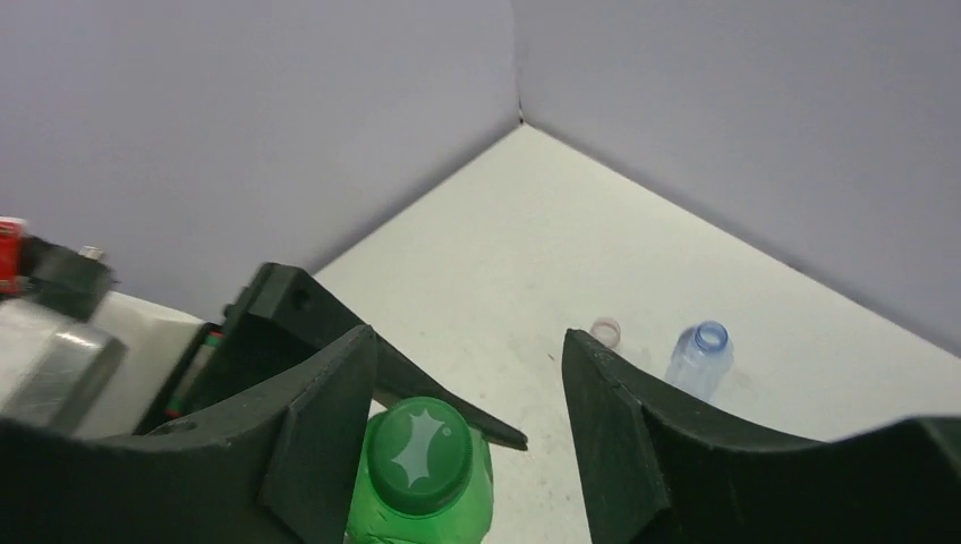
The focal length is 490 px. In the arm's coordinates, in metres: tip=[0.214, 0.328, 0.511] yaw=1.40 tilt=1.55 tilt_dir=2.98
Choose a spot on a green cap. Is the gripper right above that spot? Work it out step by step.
Green cap: pixel (418, 448)
Spot straight below the gripper: (492, 419)
Offset right in the picture ≈ -0.013 m
Offset up in the picture ≈ -0.034 m
Picture right, in the arm's axes = (cos(yaw), sin(yaw)) = (cos(1.40), sin(1.40)) = (0.170, 0.985)
Picture up, in the arm's axes = (-sin(yaw), cos(yaw)) = (-0.985, 0.170)
Move = offset right × picture right + offset up × picture up = -0.013 × (0.170, 0.985) + (-0.034) × (-0.985, 0.170) = (0.031, -0.019) m
New position = tip + move = (0.214, 0.328) + (0.031, -0.019) = (0.245, 0.309) m
Distance to move = √(0.031² + (-0.019)²) = 0.036 m
Lined up (within 0.02 m)? 0.036 ≥ 0.02, so no
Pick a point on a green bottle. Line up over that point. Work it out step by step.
Green bottle: pixel (422, 503)
Spot straight below the gripper: (492, 419)
Offset right in the picture ≈ -0.012 m
Offset up in the picture ≈ -0.046 m
Picture right, in the arm's axes = (cos(yaw), sin(yaw)) = (cos(1.40), sin(1.40)) = (0.170, 0.985)
Picture up, in the arm's axes = (-sin(yaw), cos(yaw)) = (-0.985, 0.170)
Move = offset right × picture right + offset up × picture up = -0.012 × (0.170, 0.985) + (-0.046) × (-0.985, 0.170) = (0.043, -0.020) m
New position = tip + move = (0.214, 0.328) + (0.043, -0.020) = (0.257, 0.308) m
Distance to move = √(0.043² + (-0.020)²) = 0.047 m
Lined up before moving (within 0.02 m)? 0.047 ≥ 0.02, so no
